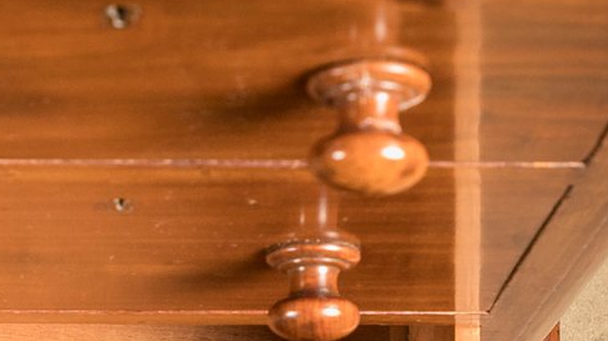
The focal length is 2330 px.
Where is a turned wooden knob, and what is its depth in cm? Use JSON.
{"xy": [370, 125], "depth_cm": 94.3}
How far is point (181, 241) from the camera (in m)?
1.160
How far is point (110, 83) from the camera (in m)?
0.973
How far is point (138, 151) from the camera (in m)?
1.042
